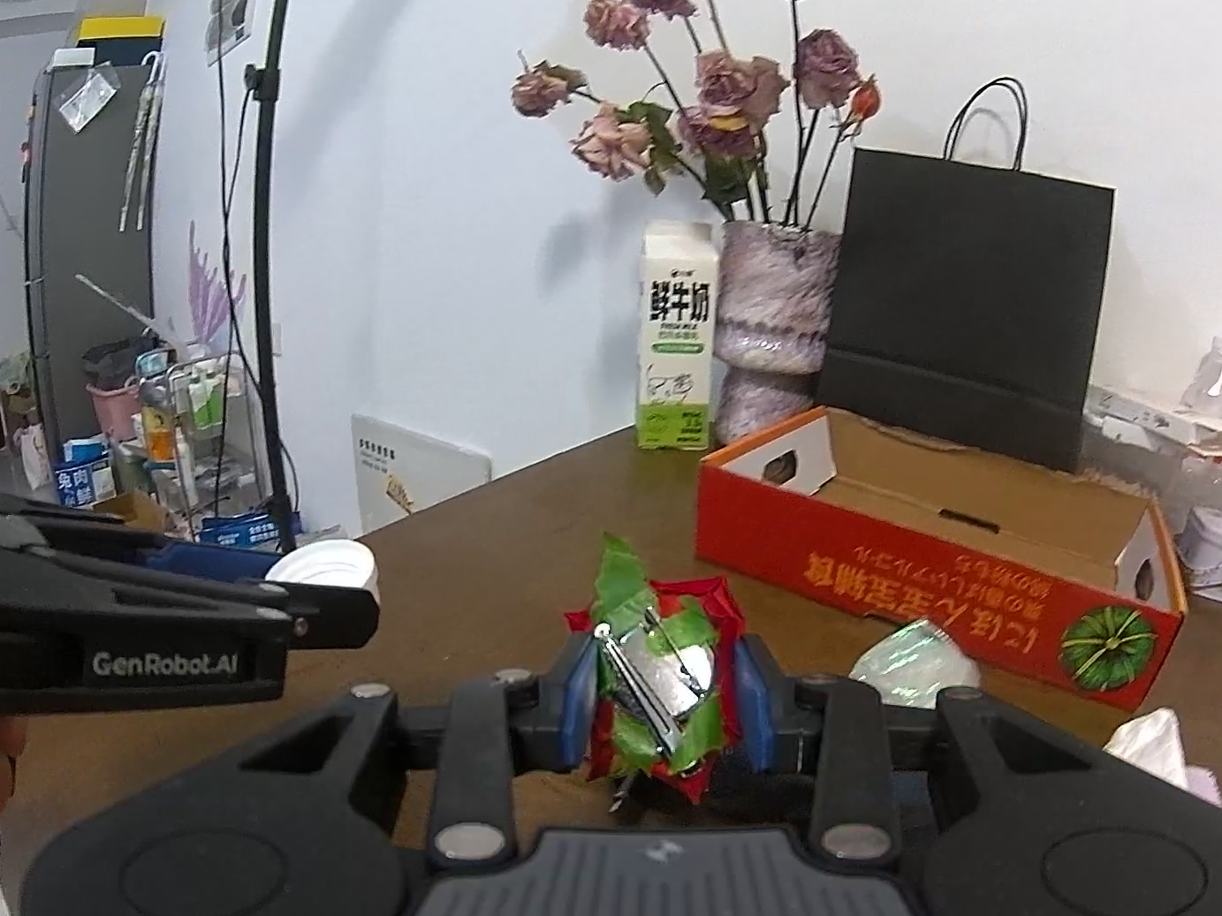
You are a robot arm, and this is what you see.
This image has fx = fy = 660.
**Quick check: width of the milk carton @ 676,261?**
I'd put it at 7.3 centimetres.

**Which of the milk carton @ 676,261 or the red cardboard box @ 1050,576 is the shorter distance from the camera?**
The red cardboard box is nearer.

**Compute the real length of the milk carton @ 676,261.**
Around 23.5 centimetres, longest side.

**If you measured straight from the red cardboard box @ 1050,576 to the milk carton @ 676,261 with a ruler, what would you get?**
Straight line: 45.0 centimetres.

